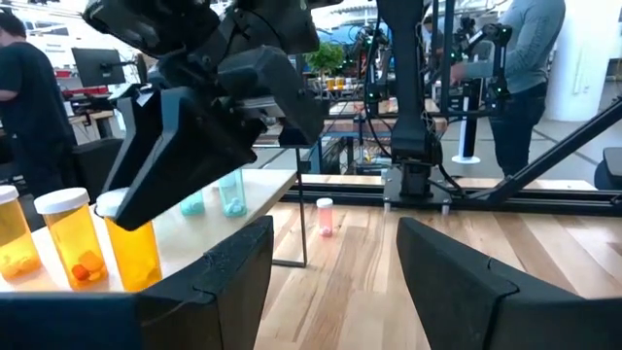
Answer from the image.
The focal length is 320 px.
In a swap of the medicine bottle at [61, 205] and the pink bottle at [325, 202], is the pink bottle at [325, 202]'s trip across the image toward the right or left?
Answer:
left
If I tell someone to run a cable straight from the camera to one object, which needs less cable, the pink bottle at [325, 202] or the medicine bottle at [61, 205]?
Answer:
the medicine bottle
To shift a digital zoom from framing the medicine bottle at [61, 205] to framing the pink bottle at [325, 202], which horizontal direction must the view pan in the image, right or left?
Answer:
right
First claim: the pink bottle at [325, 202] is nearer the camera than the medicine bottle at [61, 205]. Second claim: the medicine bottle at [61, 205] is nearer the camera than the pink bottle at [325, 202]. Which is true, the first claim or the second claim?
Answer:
the second claim
